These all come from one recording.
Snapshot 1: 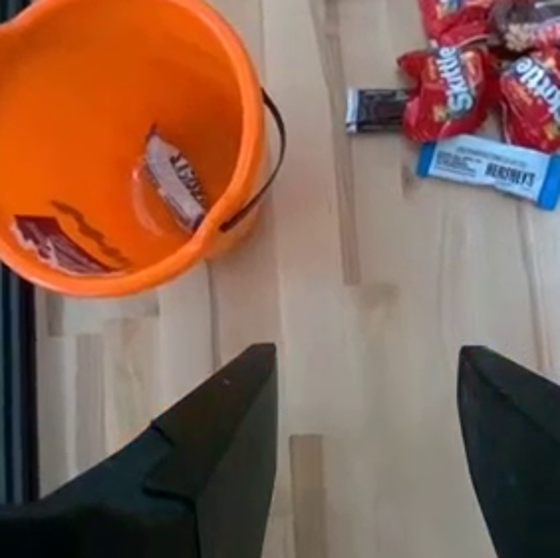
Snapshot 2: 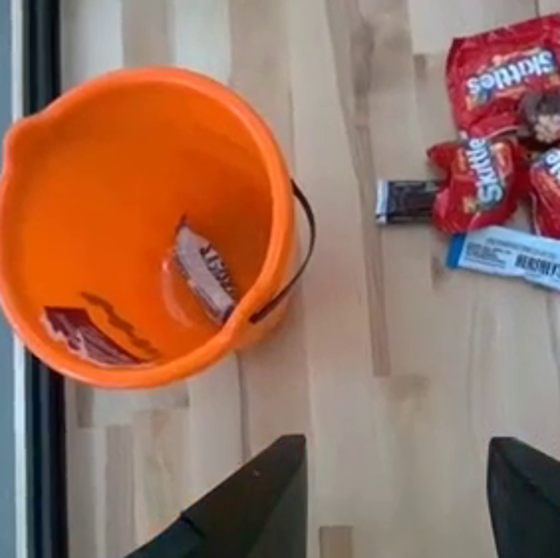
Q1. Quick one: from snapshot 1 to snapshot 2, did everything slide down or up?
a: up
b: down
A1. b: down

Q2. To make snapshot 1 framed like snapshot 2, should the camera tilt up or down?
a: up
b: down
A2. a: up

